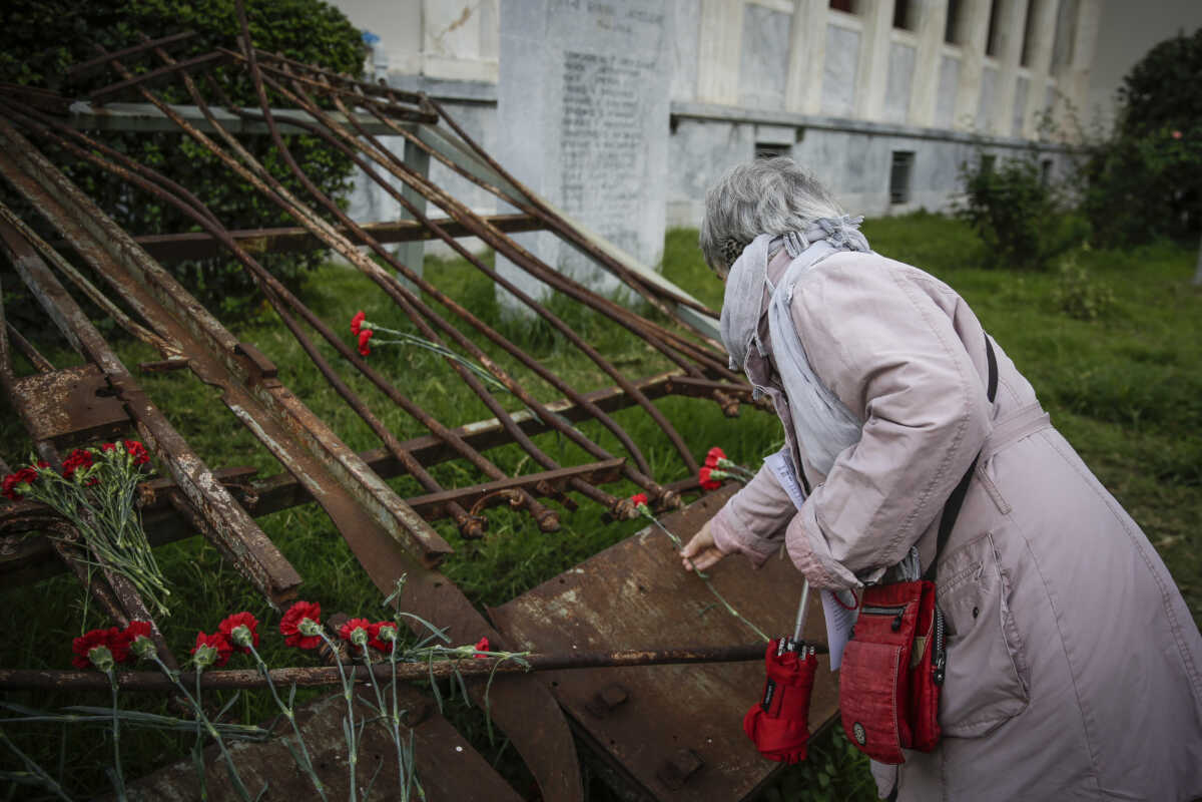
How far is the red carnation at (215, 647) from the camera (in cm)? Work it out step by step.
Edges: (191, 650), (234, 650)
Real span ≈ 7.2 cm
Apparent span = 234 - 191 = 43 px
Focal length ≈ 820 px
Distance from the camera = focal length * real span / apparent span = 820 * 7.2 / 43 = 137.3 cm
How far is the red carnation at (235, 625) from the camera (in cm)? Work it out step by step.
Edges: (218, 630), (257, 630)
Real span ≈ 6.6 cm
Apparent span = 257 - 218 = 39 px
Distance from the camera = focal length * real span / apparent span = 820 * 6.6 / 39 = 138.8 cm
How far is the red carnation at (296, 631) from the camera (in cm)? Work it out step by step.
Edges: (302, 600), (302, 649)
Real span ≈ 8.4 cm
Apparent span = 649 - 600 = 49 px
Distance from the camera = focal length * real span / apparent span = 820 * 8.4 / 49 = 140.6 cm
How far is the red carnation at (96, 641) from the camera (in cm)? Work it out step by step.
Edges: (72, 651), (129, 644)
Real span ≈ 9.3 cm
Apparent span = sqrt((129 - 72)^2 + (651 - 644)^2) = 57 px
Distance from the camera = focal length * real span / apparent span = 820 * 9.3 / 57 = 133.8 cm
